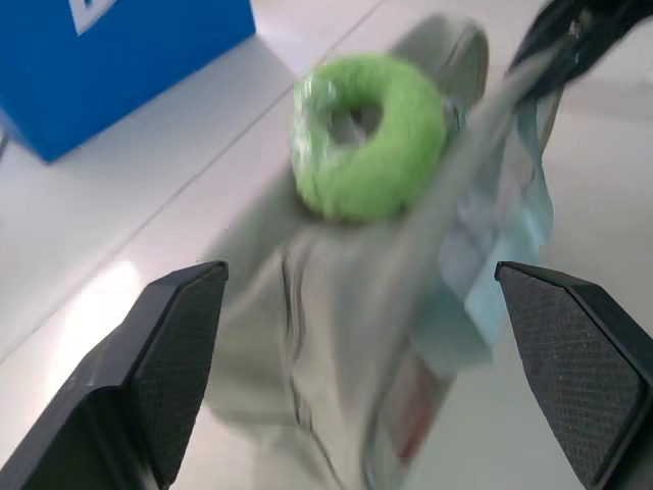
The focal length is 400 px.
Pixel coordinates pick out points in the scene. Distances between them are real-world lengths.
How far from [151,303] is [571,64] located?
196 millimetres

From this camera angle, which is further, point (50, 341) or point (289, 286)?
point (50, 341)

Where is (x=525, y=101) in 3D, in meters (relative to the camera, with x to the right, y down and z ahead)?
(0.088, -0.065, 0.180)

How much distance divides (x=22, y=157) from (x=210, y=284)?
1.456ft

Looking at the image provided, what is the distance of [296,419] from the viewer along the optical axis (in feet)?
0.516

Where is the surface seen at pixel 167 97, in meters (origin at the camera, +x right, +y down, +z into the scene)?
(-0.184, -0.171, 0.458)

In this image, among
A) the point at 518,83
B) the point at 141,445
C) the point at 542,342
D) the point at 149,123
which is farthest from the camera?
the point at 149,123

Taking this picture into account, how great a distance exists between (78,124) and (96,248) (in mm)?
144

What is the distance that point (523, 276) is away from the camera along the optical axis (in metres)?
0.092

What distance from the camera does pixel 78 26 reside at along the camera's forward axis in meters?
0.353

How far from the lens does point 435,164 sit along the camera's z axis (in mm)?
142

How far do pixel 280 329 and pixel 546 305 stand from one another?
7.9 centimetres

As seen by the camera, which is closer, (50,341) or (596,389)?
(596,389)

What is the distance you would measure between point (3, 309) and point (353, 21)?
509mm

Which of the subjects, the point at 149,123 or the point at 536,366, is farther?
the point at 149,123

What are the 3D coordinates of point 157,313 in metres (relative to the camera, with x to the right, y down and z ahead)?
(-0.029, 0.011, 0.069)

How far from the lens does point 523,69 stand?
17.7 cm

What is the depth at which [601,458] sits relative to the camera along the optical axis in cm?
6.5

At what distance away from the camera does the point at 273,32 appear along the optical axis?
1.776 feet

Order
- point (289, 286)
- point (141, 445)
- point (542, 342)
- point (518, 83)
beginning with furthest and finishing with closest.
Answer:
point (518, 83) → point (289, 286) → point (542, 342) → point (141, 445)

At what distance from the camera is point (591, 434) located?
0.068 m

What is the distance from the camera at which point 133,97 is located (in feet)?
1.383
